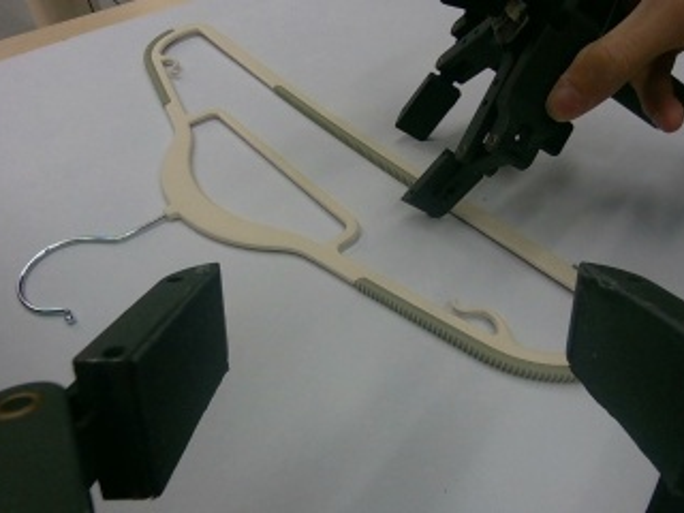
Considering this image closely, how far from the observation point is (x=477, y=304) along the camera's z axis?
0.709 ft

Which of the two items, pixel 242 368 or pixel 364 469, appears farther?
pixel 242 368

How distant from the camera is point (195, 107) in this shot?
12.89 inches

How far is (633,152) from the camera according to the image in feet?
0.988

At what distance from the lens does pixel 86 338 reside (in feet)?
0.664

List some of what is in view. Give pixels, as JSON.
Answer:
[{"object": "hanger", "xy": [261, 229]}]

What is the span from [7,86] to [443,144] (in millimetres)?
315

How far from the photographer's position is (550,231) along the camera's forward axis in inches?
9.84

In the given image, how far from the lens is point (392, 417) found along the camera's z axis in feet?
0.588

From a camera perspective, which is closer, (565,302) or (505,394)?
(505,394)

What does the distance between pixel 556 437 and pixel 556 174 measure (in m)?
0.171

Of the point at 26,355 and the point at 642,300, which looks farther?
the point at 26,355

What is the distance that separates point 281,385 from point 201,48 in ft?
1.043

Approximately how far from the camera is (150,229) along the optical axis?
24.7 cm

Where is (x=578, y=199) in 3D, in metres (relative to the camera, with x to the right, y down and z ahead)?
(0.140, -0.034, 0.268)

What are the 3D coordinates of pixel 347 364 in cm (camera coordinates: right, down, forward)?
(0.2, 4.5, 19.5)

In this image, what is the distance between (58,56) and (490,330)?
15.29 inches

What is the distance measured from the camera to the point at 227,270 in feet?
0.751
